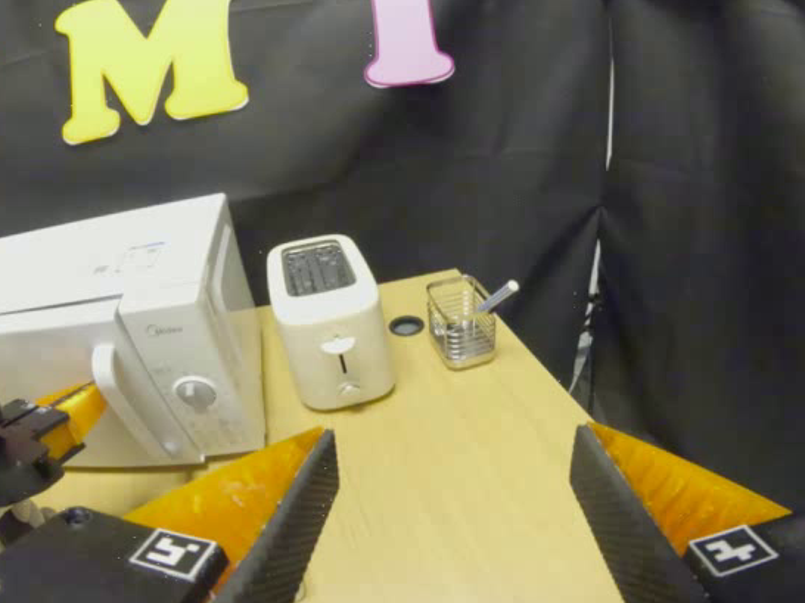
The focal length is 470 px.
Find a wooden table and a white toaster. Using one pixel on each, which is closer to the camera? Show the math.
Wooden table: at (447, 550), depth ~ 34.8 cm
White toaster: at (330, 323), depth ~ 48.2 cm
Compare the depths: 34.8 < 48.2
Closer: wooden table
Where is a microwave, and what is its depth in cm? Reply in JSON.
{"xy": [136, 300], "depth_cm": 34.6}
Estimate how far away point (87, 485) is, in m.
0.373
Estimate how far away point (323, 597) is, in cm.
29.5
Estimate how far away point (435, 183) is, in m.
0.891
